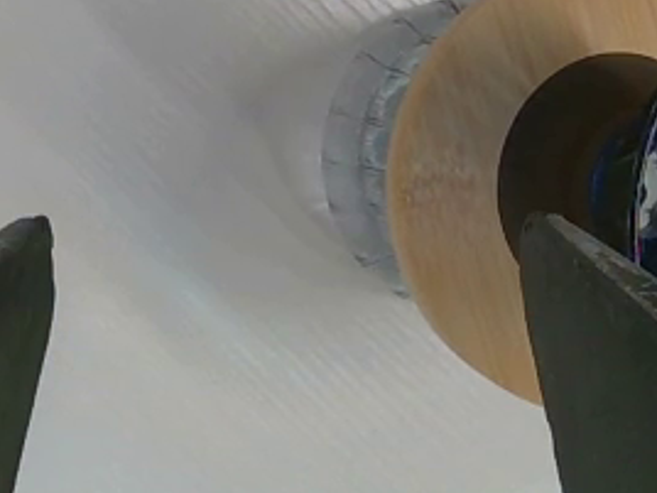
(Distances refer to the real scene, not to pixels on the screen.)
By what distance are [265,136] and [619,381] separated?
232 mm

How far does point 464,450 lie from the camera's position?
1.207 feet

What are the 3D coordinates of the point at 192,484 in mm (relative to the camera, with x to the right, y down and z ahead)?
(-47, 81, 341)

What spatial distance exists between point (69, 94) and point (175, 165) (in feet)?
0.139

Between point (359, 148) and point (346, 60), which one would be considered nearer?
point (359, 148)

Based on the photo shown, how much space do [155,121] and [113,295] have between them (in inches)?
2.36

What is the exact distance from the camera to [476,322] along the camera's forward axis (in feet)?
0.811

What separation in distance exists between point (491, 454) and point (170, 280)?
0.138 m

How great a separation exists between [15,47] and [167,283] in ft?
0.306

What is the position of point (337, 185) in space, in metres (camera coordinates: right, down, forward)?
(0.003, -0.021, 0.315)

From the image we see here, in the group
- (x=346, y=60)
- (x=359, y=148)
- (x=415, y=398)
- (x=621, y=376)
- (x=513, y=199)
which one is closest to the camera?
(x=621, y=376)

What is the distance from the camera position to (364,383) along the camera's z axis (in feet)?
1.159

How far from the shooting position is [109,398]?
0.329 metres

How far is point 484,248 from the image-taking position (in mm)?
245

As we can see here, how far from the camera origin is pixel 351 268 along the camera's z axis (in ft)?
1.133

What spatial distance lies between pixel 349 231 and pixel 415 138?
86mm

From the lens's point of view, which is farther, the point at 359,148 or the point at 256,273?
the point at 256,273

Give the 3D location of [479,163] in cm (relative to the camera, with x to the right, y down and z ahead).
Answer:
(3.8, -2.1, 24.1)

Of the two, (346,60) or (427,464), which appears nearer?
(346,60)

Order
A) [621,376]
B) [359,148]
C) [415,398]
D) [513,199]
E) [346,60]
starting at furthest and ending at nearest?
1. [415,398]
2. [346,60]
3. [359,148]
4. [513,199]
5. [621,376]

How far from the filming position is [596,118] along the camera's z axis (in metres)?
0.240

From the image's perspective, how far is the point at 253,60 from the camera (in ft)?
1.064

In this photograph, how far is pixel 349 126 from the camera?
0.312 meters
